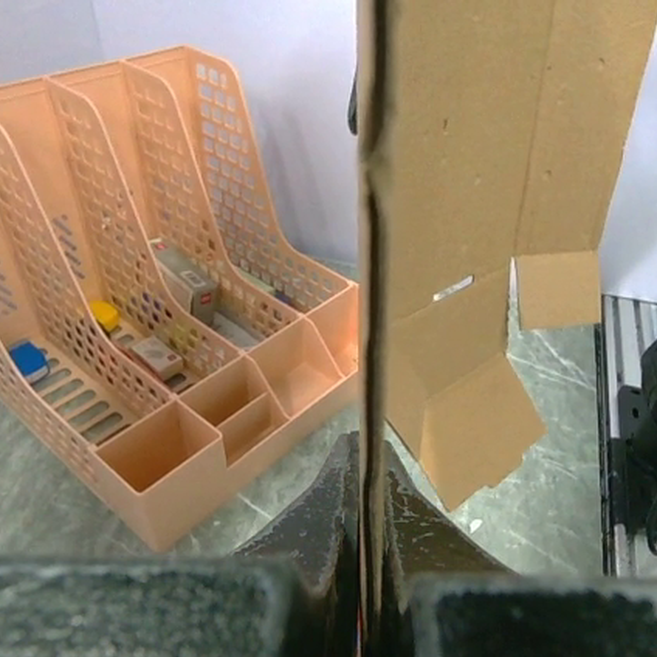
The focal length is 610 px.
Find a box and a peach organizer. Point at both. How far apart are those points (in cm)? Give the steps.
Box: at (194, 290), depth ≈ 66.9 cm
Peach organizer: at (31, 189), depth ≈ 50.1 cm
Gap across the image ≈ 10.6 cm
Depth gap = 66.9 - 50.1 = 16.8 cm
Total distance = √(gap across the image² + depth gap²) = √(10.6² + 16.8²) = 19.9 cm
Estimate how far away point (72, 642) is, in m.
0.03
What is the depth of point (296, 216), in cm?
88.3
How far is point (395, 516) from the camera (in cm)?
9.6
